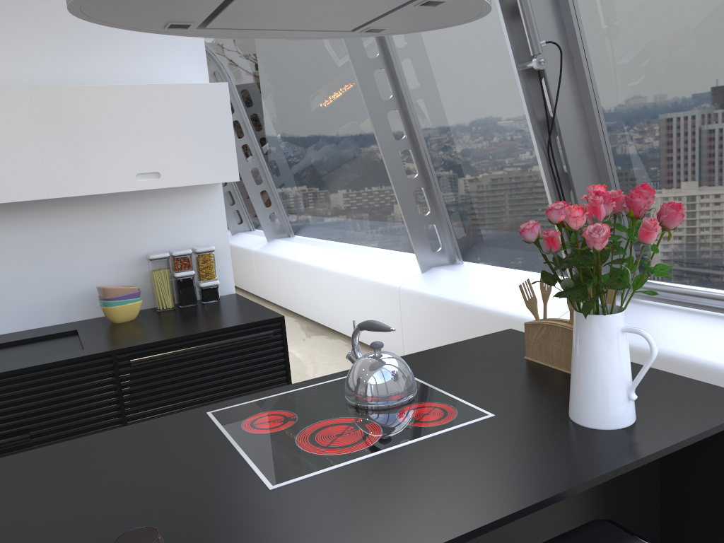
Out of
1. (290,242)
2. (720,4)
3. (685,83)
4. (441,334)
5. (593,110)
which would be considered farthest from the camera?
(290,242)

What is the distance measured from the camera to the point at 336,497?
1.34 meters

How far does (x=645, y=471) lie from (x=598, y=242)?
96 centimetres

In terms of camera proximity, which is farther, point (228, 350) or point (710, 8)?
point (228, 350)

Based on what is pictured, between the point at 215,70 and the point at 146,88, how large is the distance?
4.46 meters

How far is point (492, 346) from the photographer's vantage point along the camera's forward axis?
2283mm

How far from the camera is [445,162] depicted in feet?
14.4

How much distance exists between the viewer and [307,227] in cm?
731

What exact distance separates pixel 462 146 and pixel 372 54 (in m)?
1.05

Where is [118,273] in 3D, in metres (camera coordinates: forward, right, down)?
(3.46, -1.34, 0.01)

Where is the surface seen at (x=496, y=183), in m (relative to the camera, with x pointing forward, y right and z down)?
(4.03, 0.87, -0.57)

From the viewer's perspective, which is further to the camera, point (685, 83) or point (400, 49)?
point (400, 49)

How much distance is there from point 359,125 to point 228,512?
4.26 m

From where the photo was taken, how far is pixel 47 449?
1.72 m

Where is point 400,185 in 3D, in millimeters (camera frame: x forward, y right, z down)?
(4562, 280, -625)

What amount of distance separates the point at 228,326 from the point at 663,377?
6.16ft

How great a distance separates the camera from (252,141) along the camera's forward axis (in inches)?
297

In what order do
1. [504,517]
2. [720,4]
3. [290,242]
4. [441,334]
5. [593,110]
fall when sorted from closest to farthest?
[504,517] → [720,4] → [593,110] → [441,334] → [290,242]

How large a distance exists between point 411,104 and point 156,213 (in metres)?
1.97

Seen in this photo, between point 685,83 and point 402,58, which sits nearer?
point 685,83

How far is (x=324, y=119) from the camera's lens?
225 inches

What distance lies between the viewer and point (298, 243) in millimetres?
7137

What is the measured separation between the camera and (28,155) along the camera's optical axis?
9.50ft
